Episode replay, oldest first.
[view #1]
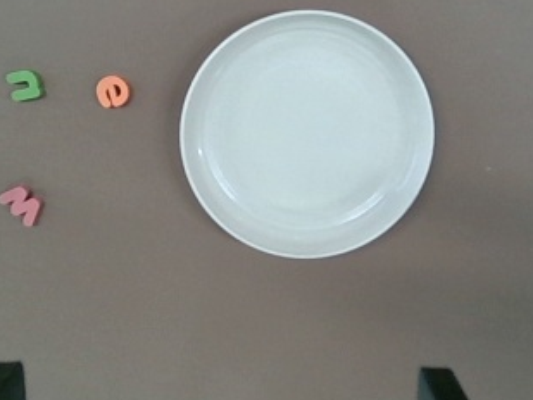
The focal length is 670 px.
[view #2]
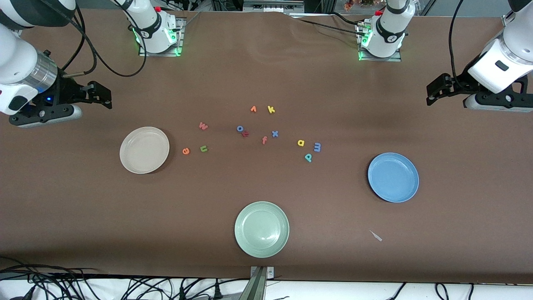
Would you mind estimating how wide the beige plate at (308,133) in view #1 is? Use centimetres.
Looks like 20 cm.
